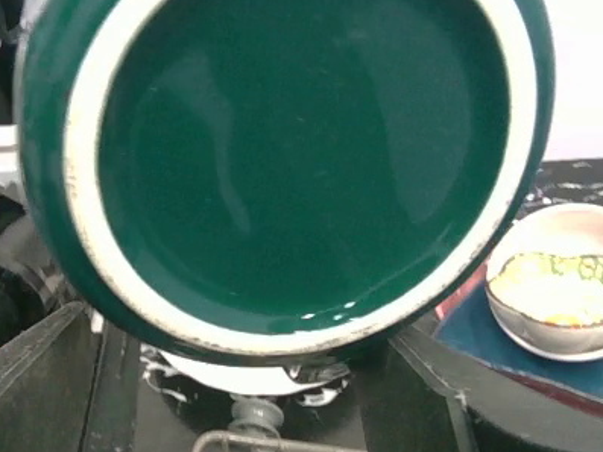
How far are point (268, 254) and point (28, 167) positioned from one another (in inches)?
1.43

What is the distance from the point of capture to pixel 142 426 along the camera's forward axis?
18.16 inches

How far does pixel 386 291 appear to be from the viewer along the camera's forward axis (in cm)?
10.6

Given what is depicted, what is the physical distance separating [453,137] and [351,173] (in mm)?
16

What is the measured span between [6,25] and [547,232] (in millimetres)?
397

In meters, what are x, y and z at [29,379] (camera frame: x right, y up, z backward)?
(-0.043, -0.024, -0.100)

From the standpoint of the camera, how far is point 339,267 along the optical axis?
10.3cm

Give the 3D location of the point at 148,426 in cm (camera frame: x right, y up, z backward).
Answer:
(-11.0, -14.4, -46.1)

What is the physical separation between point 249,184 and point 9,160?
0.71 metres

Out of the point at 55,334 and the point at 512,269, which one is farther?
the point at 512,269

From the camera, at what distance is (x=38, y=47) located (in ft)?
0.25

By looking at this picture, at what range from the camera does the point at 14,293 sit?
39.7cm

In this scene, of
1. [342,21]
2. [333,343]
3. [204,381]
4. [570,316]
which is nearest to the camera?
[342,21]

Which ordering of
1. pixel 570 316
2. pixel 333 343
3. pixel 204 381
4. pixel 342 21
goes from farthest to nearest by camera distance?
pixel 570 316, pixel 204 381, pixel 333 343, pixel 342 21

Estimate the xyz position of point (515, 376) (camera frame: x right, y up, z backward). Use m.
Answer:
(0.140, -0.100, -0.452)

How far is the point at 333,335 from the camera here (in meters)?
0.10

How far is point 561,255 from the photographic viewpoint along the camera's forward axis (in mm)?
509

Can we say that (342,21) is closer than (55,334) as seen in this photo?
Yes

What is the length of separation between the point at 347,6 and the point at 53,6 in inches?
1.43

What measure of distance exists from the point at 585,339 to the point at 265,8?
0.41 metres

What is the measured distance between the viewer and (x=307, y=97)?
0.09 meters

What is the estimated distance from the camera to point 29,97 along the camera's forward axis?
7.9 centimetres

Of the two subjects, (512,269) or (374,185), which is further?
(512,269)
